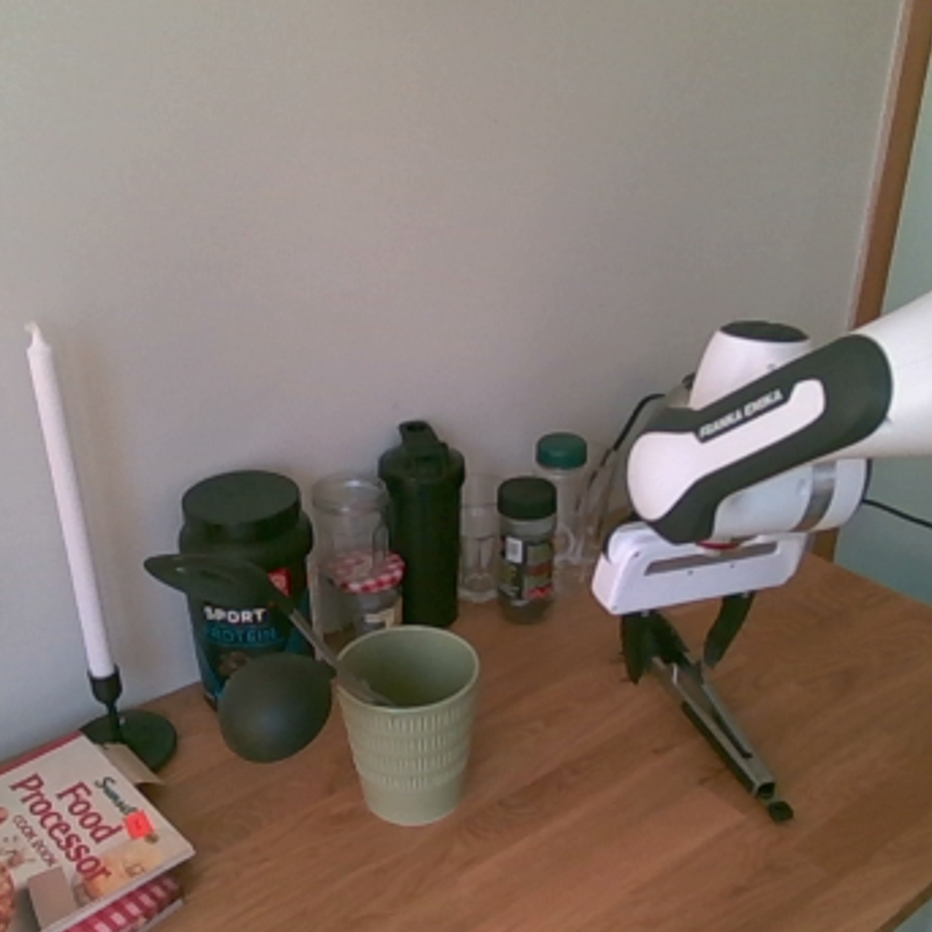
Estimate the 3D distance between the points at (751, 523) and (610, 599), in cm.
18.1
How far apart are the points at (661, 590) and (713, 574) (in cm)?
5.1
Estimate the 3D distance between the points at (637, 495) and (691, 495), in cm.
5.5
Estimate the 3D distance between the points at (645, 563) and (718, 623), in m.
0.152
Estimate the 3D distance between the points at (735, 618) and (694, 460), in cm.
31.8
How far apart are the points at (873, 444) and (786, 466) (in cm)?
5.8
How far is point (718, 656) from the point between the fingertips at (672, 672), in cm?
4.6
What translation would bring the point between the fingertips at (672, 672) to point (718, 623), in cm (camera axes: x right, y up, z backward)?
4.1, 4.8, 1.2
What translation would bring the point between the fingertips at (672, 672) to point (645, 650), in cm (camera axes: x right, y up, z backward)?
-3.6, 2.4, 4.8
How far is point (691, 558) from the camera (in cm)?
93.0
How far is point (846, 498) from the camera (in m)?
0.774
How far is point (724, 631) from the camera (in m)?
1.012
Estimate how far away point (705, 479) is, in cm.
71.7
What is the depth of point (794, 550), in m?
0.963
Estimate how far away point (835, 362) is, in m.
0.609
